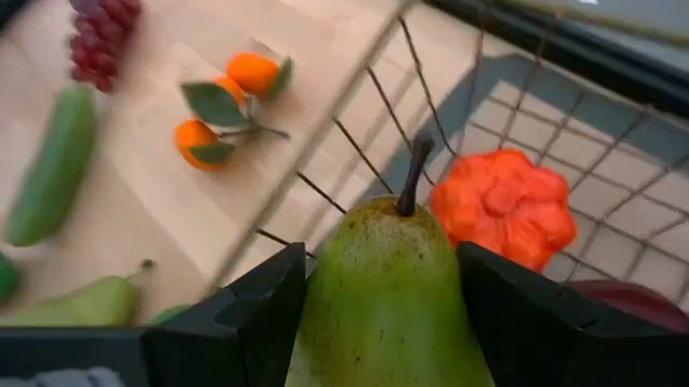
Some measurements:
**Question:** Would shifting the pear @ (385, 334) to the right, in the camera's view, reduce its clearance from the orange fruit @ (252, 69)?
**Answer:** no

**Question:** On the horizontal interval spanning the centers of the pear and the orange fruit @ (252, 69), which end, right or left, is the pear at?
**Answer:** right

**Question:** Which of the orange fruit @ (252, 69) or the pear leaves more empty space between itself and the top of the image?
**Answer:** the pear

